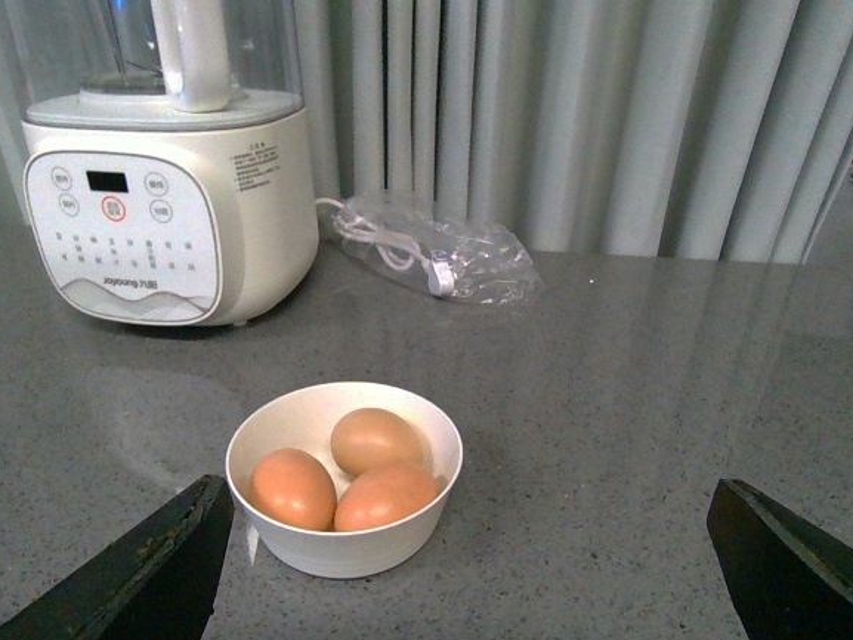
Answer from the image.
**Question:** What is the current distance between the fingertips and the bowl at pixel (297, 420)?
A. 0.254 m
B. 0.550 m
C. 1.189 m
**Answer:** A.

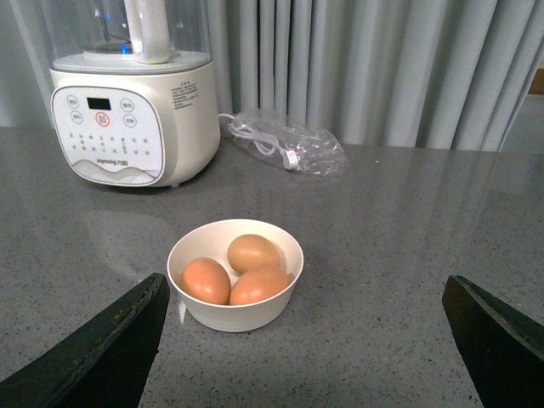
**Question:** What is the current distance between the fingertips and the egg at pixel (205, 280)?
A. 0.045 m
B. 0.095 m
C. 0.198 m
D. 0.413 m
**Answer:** C.

